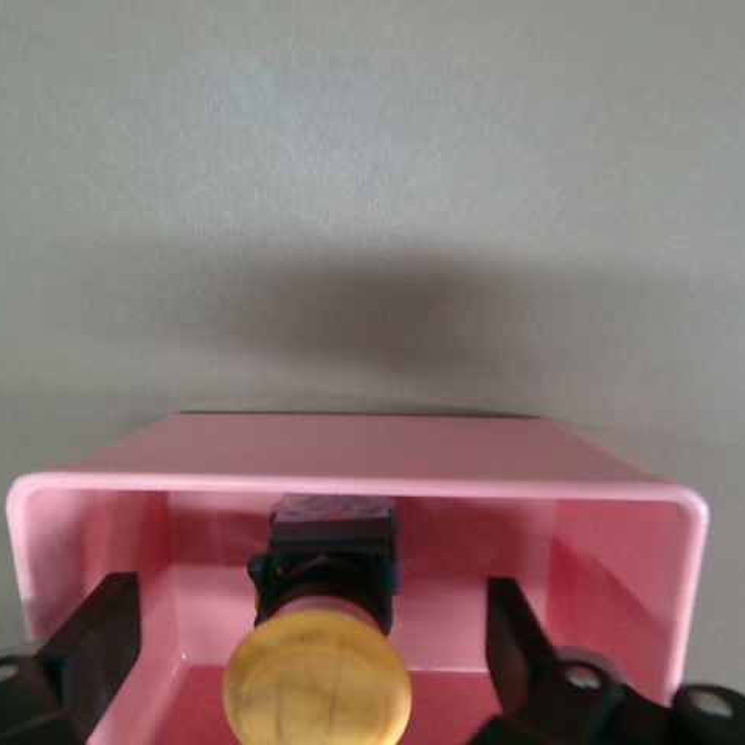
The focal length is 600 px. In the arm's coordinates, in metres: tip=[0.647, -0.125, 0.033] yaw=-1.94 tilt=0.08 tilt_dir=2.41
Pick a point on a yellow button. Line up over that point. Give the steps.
Yellow button: at (317, 679)
Where the gripper would land: (318, 593)
Offset right in the image ≈ 0.004 m
Offset up in the image ≈ 0.011 m (as if seen from straight overhead; perspective puts the point's pixel below the landing spot)
Image right, in the arm's axes = (cos(yaw), sin(yaw)) = (cos(-1.94), sin(-1.94)) = (-0.361, -0.933)
Image up, in the arm's axes = (-sin(yaw), cos(yaw)) = (0.933, -0.361)
Move = offset right × image right + offset up × image up = 0.004 × (-0.361, -0.933) + 0.011 × (0.933, -0.361) = (0.009, -0.008) m
Goal = tip + move = (0.647, -0.125) + (0.009, -0.008) = (0.656, -0.133) m
Distance to move = √(0.009² + (-0.008)²) = 0.012 m
Lined up to begin with (within 0.02 m)? 0.012 < 0.02, so yes
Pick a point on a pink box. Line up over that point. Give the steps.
Pink box: at (76, 516)
Where the gripper would land: (318, 593)
Offset right in the image ≈ -0.055 m
Offset up in the image ≈ 0.030 m
Image right, in the arm's axes = (cos(yaw), sin(yaw)) = (cos(-1.94), sin(-1.94)) = (-0.361, -0.933)
Image up, in the arm's axes = (-sin(yaw), cos(yaw)) = (0.933, -0.361)
Move = offset right × image right + offset up × image up = -0.055 × (-0.361, -0.933) + 0.030 × (0.933, -0.361) = (0.048, 0.040) m
Goal = tip + move = (0.647, -0.125) + (0.048, 0.040) = (0.695, -0.085) m
Distance to move = √(0.048² + 0.040²) = 0.062 m
Lined up to begin with (within 0.02 m)? 0.062 ≥ 0.02, so no
